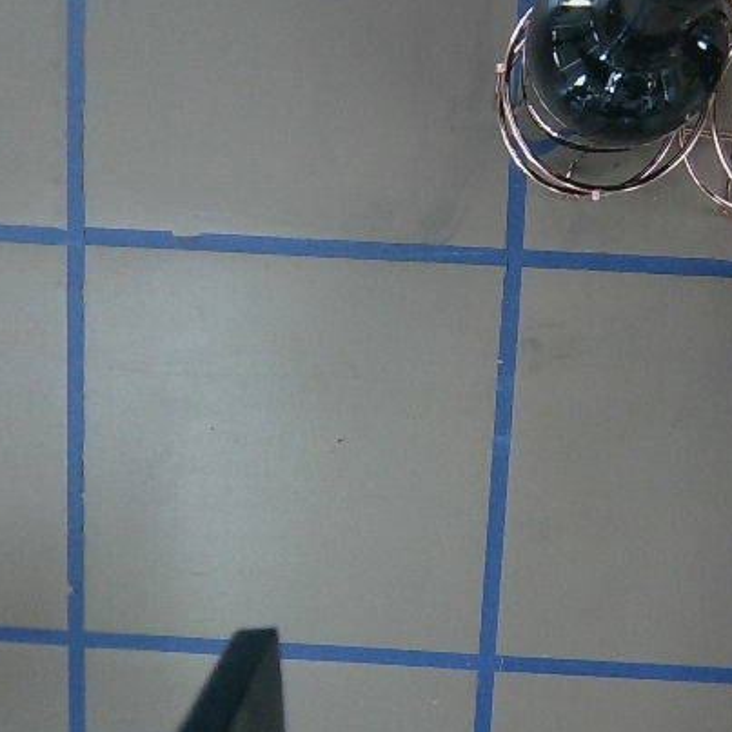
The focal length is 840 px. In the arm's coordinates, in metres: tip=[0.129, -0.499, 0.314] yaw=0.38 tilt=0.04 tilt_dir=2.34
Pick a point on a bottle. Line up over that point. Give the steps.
Bottle: pixel (629, 24)
Going straight down, the gripper lands at: (501, 395)
Offset right in the picture ≈ 0.036 m
Offset up in the picture ≈ 0.142 m
Picture right, in the arm's axes = (cos(yaw), sin(yaw)) = (cos(0.38), sin(0.38)) = (0.929, 0.371)
Picture up, in the arm's axes = (-sin(yaw), cos(yaw)) = (-0.371, 0.929)
Move = offset right * picture right + offset up * picture up = 0.036 * (0.929, 0.371) + 0.142 * (-0.371, 0.929) = (-0.019, 0.145) m
New position = tip + move = (0.129, -0.499) + (-0.019, 0.145) = (0.110, -0.354) m
Length of the move = sqrt((-0.019)^2 + 0.145^2) = 0.146 m
Already lined up (within 0.02 m)? 0.146 >= 0.02, so no
